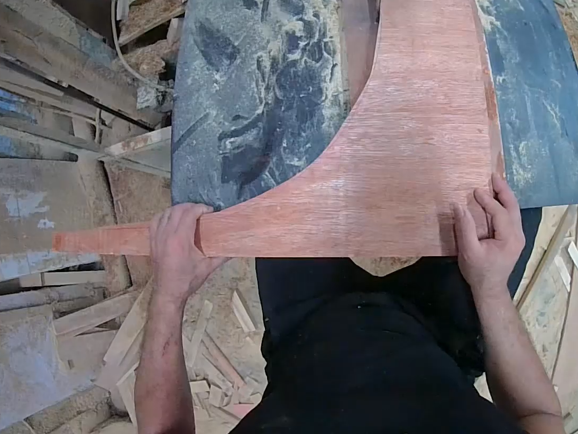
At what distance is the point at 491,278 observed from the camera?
32.9cm

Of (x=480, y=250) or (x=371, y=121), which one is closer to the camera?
(x=480, y=250)

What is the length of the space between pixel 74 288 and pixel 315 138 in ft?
4.056

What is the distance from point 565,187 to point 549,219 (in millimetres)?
793

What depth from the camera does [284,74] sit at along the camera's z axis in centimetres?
46.2

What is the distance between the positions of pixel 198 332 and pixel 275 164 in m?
0.942

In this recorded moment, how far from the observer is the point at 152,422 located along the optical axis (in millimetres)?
327

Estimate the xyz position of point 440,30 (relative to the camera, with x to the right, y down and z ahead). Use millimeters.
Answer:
(198, -276, 378)

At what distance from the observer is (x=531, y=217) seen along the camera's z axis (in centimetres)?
39.5

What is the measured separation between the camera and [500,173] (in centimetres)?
36.9

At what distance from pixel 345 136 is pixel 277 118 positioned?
0.112m

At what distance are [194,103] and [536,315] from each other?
4.220ft

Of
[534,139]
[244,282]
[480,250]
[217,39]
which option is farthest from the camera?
[244,282]

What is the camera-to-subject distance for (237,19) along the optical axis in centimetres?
48.7

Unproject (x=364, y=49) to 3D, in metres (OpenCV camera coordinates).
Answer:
(0.097, -0.245, 0.421)

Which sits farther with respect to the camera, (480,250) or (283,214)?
(283,214)

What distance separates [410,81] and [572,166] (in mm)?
285

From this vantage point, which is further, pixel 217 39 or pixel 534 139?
pixel 217 39

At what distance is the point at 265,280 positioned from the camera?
0.625 meters

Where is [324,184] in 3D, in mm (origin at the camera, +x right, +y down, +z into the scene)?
(44, -42, 410)

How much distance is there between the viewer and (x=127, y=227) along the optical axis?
0.473m

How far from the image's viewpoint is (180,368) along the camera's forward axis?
399 millimetres

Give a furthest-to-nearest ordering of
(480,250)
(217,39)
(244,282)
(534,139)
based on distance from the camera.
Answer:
(244,282)
(217,39)
(534,139)
(480,250)
